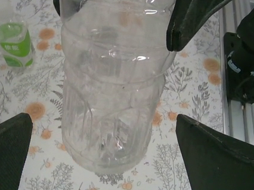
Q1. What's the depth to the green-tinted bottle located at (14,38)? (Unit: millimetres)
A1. 412 millimetres.

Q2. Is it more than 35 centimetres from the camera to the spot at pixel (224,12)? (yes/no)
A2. Yes.

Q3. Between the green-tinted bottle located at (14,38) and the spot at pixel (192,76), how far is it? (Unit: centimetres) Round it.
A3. 38 centimetres.

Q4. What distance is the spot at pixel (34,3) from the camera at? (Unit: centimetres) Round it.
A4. 62 centimetres.

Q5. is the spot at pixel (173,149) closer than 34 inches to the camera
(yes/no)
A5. Yes.

